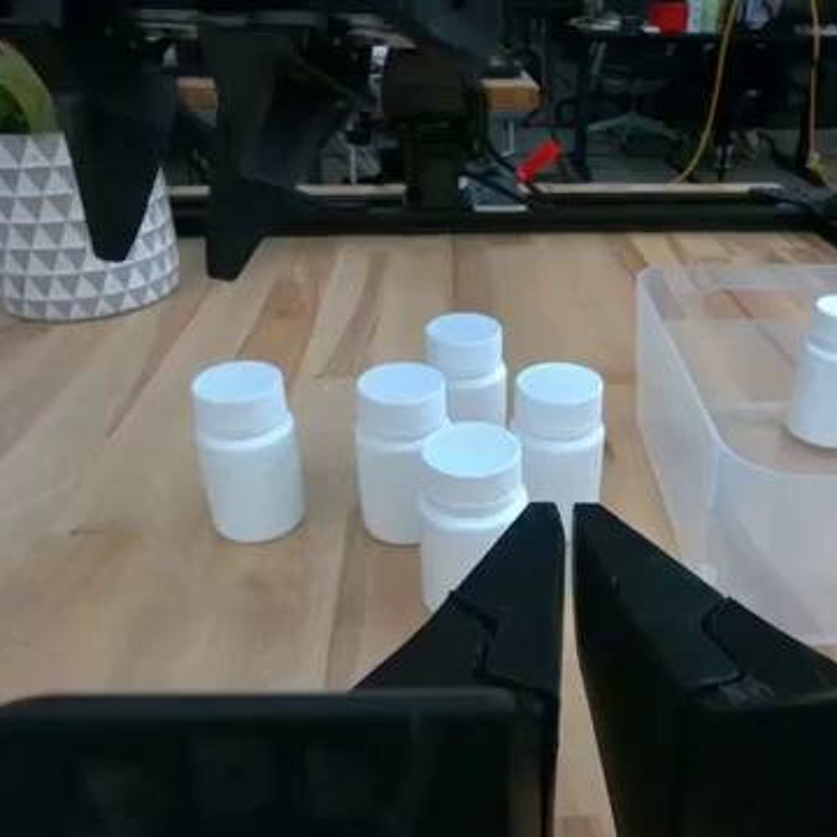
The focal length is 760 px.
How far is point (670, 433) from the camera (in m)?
0.329
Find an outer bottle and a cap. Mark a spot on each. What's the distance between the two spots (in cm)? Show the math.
Outer bottle: at (242, 417), depth ≈ 29.8 cm
Cap: at (556, 387), depth ≈ 30.5 cm
Offset across the image ≈ 12.4 cm
Depth offset = 30.5 - 29.8 = 0.7 cm
Total distance = sqrt(offset across the image^2 + depth offset^2) = sqrt(12.4^2 + 0.7^2) = 12.4 cm
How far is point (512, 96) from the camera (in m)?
1.607
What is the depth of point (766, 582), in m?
0.267
